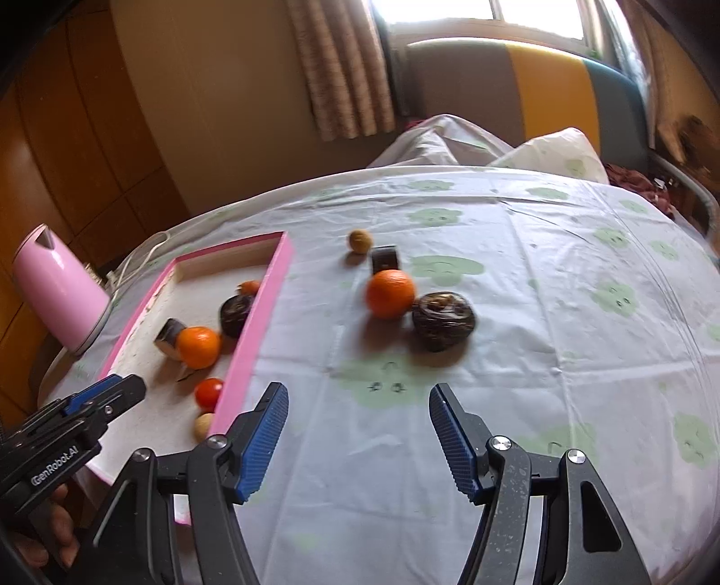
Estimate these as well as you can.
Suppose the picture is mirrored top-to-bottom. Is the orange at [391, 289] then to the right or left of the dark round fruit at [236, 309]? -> right
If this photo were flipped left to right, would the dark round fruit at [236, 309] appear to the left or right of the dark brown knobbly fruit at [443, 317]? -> right
